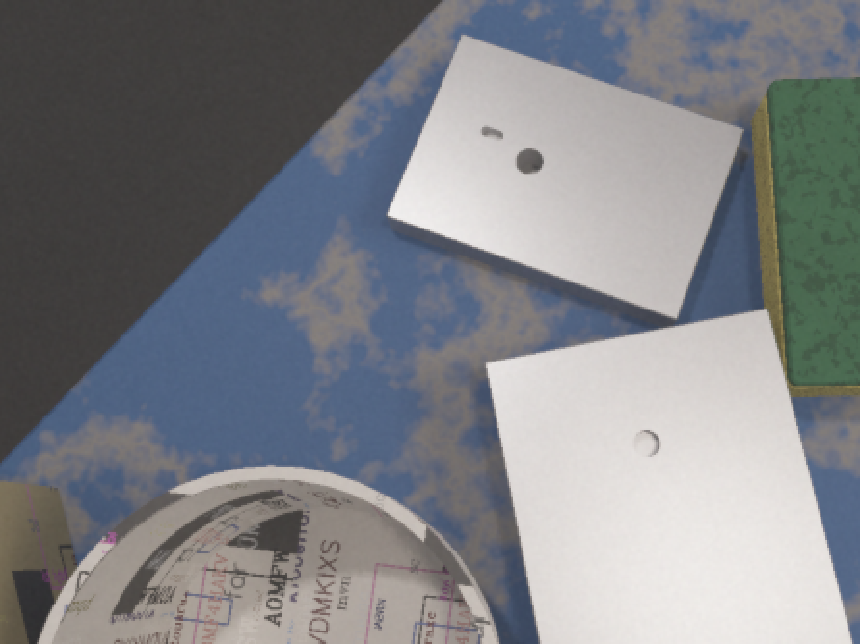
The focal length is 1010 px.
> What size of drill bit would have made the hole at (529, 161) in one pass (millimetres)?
about 11mm
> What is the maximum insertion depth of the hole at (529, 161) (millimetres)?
about 16mm
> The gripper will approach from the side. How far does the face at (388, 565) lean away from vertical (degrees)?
about 90 degrees
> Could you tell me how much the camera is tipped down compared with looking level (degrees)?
about 76 degrees
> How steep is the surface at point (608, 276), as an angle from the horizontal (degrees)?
about 0 degrees
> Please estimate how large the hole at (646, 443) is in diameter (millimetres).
about 9mm
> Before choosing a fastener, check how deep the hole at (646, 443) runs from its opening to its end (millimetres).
about 7mm
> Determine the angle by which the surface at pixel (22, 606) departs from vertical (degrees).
about 0 degrees
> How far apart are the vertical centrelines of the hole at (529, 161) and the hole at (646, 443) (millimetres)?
about 116mm
